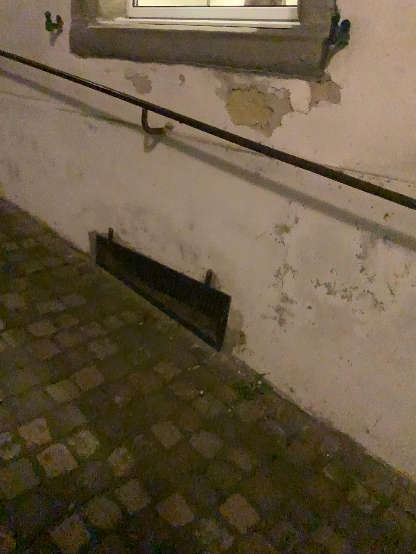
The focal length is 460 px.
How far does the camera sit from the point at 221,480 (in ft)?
4.23

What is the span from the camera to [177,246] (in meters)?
1.79

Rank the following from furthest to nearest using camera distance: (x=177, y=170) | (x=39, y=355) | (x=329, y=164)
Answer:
(x=177, y=170) → (x=39, y=355) → (x=329, y=164)

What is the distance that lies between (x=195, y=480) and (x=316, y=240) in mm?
778

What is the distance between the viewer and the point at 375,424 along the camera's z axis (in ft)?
4.71

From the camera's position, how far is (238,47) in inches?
55.0

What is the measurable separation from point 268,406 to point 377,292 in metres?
0.55

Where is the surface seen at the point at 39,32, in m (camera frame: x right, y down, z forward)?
(-0.75, -1.07, 2.06)

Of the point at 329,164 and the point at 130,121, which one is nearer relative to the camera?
the point at 329,164

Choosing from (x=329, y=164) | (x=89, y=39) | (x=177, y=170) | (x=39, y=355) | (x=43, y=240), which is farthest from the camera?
(x=43, y=240)

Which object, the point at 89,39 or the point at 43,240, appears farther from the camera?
the point at 43,240

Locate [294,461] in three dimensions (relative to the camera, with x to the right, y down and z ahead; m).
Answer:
(0.27, 0.58, 1.40)

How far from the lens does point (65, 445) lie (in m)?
1.28

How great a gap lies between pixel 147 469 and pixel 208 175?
0.96 m

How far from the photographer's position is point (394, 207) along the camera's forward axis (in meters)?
1.21

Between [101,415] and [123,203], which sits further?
[123,203]

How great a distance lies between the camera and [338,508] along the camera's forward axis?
1.29 meters

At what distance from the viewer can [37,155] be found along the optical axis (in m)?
2.28

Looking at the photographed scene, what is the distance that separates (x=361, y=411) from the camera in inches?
57.2

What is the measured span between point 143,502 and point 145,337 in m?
0.68

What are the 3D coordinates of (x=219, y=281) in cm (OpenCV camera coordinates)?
(4, 4, 170)

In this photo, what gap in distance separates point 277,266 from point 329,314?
0.23m

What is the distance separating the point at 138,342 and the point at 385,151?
1073 millimetres
